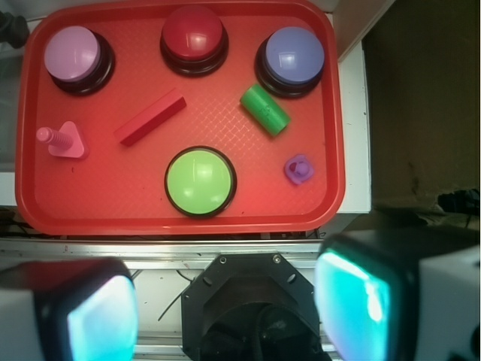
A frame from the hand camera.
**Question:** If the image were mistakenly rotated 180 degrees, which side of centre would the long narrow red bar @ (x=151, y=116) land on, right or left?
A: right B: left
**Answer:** A

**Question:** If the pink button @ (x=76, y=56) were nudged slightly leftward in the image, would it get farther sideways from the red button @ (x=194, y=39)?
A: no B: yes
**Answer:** B

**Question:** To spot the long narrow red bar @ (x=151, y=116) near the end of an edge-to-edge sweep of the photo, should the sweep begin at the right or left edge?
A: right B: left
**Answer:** A

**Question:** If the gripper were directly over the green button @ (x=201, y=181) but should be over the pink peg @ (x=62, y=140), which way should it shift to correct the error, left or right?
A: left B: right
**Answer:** A

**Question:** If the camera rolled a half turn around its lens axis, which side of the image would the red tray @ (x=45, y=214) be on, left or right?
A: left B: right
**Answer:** B

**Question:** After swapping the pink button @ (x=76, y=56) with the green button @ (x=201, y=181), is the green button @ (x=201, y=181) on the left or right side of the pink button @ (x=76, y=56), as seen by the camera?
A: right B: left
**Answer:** B

